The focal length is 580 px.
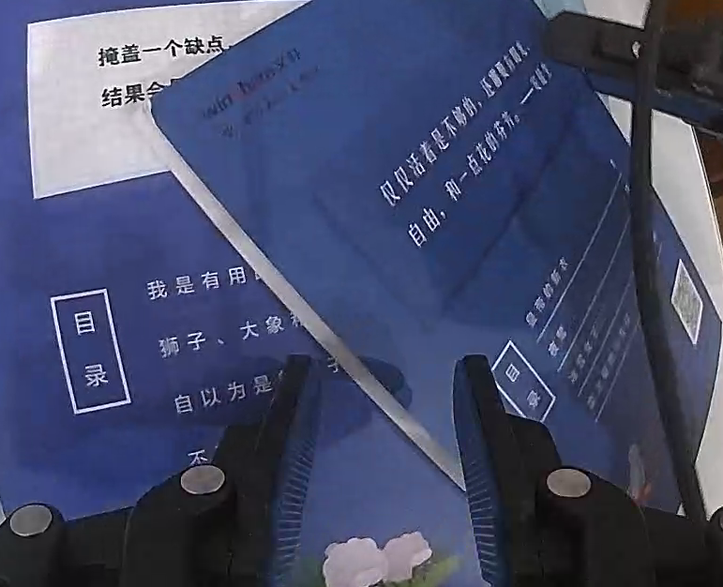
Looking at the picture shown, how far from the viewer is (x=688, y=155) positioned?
26.9 cm

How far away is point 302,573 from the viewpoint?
5.06 inches

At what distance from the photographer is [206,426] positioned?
12.4cm

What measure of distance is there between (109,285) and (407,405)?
0.260 ft

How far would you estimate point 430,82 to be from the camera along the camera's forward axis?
17.0cm

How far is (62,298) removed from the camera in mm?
114

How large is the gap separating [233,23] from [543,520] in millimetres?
138

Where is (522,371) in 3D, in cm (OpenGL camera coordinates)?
(4.9, -2.4, -17.0)

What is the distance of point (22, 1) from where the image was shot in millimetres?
116

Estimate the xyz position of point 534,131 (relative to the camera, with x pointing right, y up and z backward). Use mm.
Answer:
(61, 56, -192)

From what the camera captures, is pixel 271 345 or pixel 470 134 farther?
pixel 470 134

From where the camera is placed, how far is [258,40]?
144 millimetres

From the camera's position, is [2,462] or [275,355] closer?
[2,462]

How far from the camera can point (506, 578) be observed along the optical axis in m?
0.071

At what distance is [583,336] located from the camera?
0.187 meters

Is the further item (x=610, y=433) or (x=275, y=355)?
(x=610, y=433)

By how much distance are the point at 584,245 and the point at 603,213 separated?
21 millimetres

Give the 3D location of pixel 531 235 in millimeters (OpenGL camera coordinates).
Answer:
(55, 18, -181)

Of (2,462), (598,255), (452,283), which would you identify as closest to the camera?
(2,462)

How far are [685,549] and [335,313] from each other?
0.317 feet

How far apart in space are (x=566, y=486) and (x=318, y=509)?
71 mm

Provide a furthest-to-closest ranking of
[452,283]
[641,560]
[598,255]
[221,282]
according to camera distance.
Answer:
1. [598,255]
2. [452,283]
3. [221,282]
4. [641,560]

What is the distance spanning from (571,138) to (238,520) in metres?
0.182
